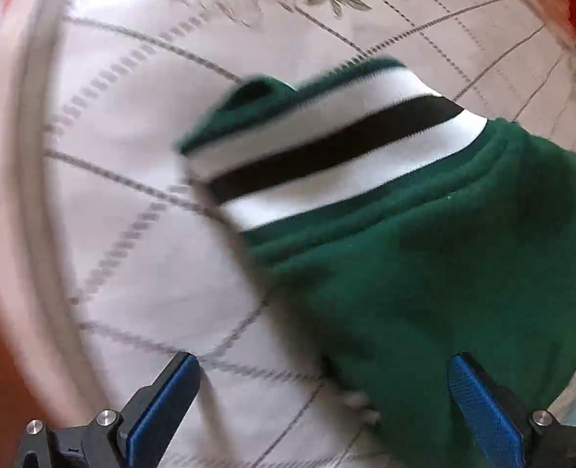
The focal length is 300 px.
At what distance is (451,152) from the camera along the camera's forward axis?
10.0 cm

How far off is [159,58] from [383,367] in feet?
0.493

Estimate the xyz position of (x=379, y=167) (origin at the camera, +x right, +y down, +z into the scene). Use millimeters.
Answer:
(32, -24, 103)

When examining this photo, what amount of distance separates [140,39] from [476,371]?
176mm

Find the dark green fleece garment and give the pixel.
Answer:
[418,276]

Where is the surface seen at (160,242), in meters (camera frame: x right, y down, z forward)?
(-0.045, 0.002, 0.098)

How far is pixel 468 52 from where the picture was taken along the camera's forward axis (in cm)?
15.3

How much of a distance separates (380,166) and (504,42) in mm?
215

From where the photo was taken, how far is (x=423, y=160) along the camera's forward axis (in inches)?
3.99

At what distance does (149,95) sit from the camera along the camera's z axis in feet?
0.311

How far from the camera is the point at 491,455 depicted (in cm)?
5.3

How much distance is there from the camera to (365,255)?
10.1 cm

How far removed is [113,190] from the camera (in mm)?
91

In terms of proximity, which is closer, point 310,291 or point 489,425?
point 489,425

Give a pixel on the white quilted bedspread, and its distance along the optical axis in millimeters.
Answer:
(125, 252), 93 millimeters

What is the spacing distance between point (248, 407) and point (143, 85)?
0.136 m

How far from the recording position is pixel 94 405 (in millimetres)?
87
